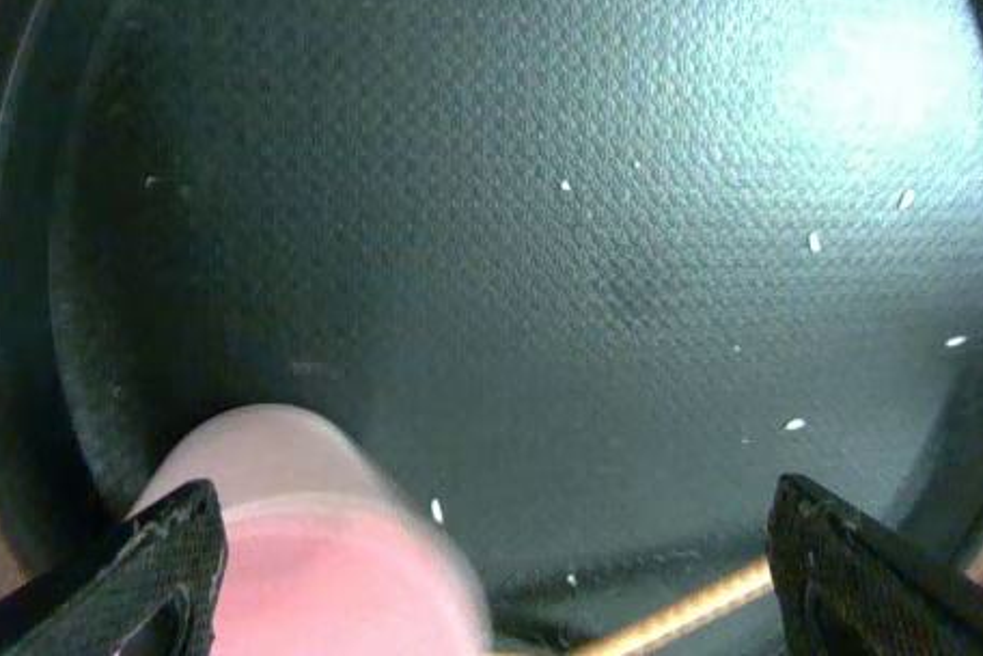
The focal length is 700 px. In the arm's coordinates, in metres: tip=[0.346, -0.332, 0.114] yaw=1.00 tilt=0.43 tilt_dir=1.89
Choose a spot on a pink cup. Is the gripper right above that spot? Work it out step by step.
Pink cup: pixel (350, 583)
Spot straight below the gripper: (390, 333)
Gap right in the picture ≈ -0.017 m
Gap up in the picture ≈ -0.031 m
Picture right, in the arm's axes = (cos(yaw), sin(yaw)) = (cos(1.00), sin(1.00)) = (0.540, 0.841)
Picture up, in the arm's axes = (-sin(yaw), cos(yaw)) = (-0.841, 0.540)
Move = gap right × picture right + gap up × picture up = -0.017 × (0.540, 0.841) + (-0.031) × (-0.841, 0.540) = (0.017, -0.031) m
Goal = tip + move = (0.346, -0.332) + (0.017, -0.031) = (0.363, -0.363) m
Distance to move = √(0.017² + (-0.031)²) = 0.035 m
Lined up (within 0.02 m)? 0.035 ≥ 0.02, so no
